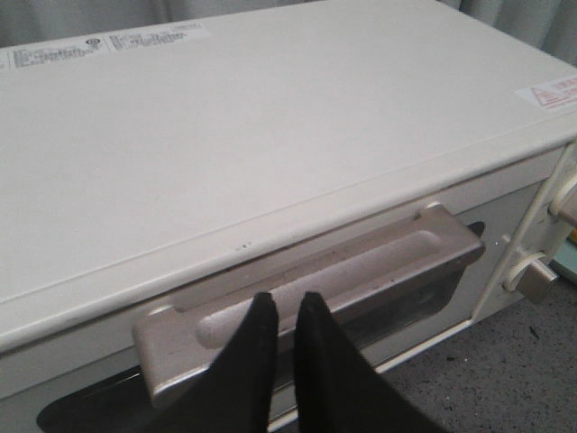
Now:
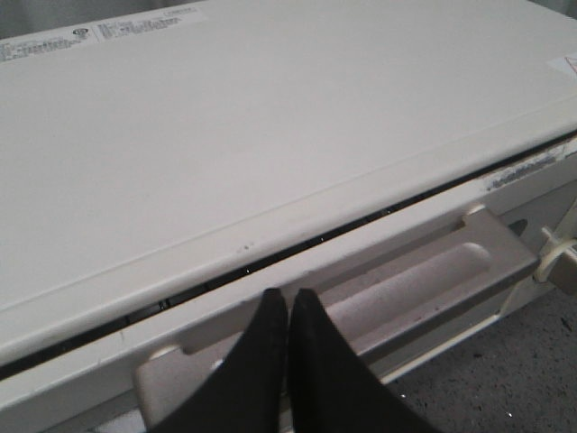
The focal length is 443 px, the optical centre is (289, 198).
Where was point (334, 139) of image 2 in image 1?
[325, 153]
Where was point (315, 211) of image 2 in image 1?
[305, 216]
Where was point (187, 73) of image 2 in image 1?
[192, 86]
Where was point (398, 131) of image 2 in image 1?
[381, 148]
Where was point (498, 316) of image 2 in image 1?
[470, 321]
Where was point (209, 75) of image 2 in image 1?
[213, 89]
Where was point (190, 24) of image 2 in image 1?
[195, 40]
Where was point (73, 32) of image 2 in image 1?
[86, 41]
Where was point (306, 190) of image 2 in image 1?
[298, 198]
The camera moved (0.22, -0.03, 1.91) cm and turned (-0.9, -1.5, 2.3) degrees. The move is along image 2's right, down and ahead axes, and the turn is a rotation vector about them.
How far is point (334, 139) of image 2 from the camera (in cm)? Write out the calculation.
Match in image 1: (325, 153)
Lens distortion: small
Without the rotation = (325, 153) rotated by (0.9, 1.5, -2.3) degrees = (335, 144)
Disparity in y = 144 - 139 = 5 px, too small to triangulate
Depth ~ 16.9 cm
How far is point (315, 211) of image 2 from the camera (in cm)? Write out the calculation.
Match in image 1: (305, 216)
Lens distortion: small
Without the rotation = (305, 216) rotated by (0.9, 1.5, -2.3) degrees = (317, 208)
Disparity in y = 208 - 211 = -3 px, too small to triangulate
Depth ~ 14.2 cm
